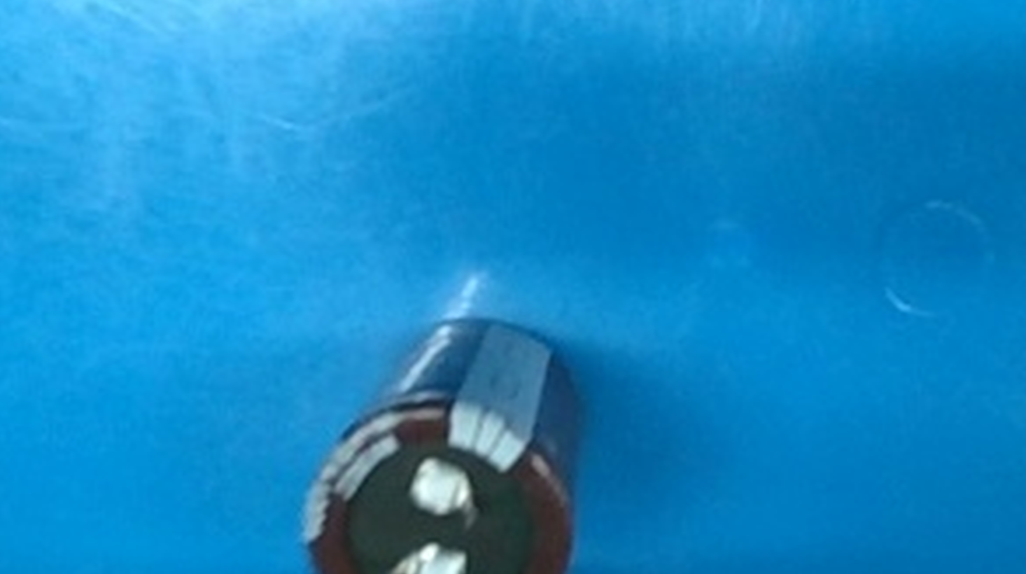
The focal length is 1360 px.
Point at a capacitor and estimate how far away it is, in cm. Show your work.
Location: (442, 491)
Edges: (319, 477), (570, 494)
Span in the image = √((570 - 319)² + (494 - 477)²) = 252 px
Actual span ≈ 2.9 cm
Depth = focal length · actual span / span in the image = 1360 · 2.9 / 252 = 15.7 cm
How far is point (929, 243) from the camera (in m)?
0.194
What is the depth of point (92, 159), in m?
0.192
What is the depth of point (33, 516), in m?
0.201
